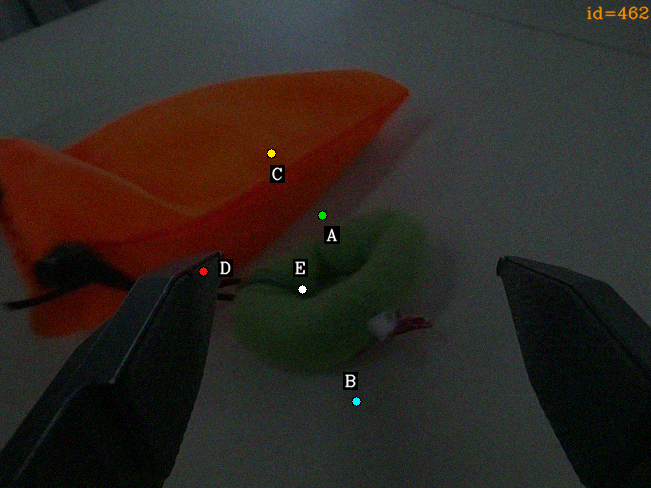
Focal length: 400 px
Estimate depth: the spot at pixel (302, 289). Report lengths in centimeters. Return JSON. {"result_cm": 15.3}
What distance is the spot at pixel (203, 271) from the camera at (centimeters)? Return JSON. {"result_cm": 8.8}
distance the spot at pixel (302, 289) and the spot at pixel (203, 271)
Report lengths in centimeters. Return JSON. {"result_cm": 6.8}
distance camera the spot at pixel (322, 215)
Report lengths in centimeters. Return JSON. {"result_cm": 18.8}
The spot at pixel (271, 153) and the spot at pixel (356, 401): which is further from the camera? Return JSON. {"result": "spot at pixel (271, 153)"}
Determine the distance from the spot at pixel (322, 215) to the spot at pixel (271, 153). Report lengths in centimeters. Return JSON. {"result_cm": 3.7}
